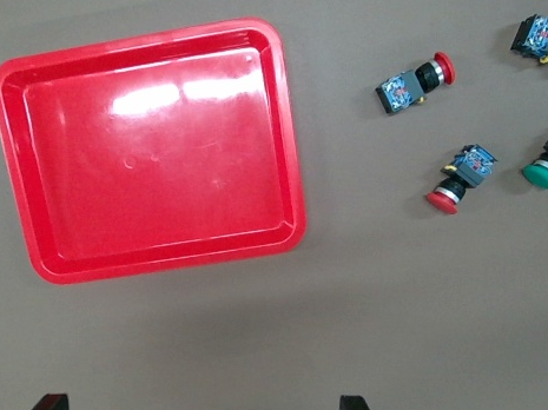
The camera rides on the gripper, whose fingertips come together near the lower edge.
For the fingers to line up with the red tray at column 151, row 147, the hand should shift 8.9 centimetres left.
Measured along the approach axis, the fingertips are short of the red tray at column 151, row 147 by 39.1 centimetres.
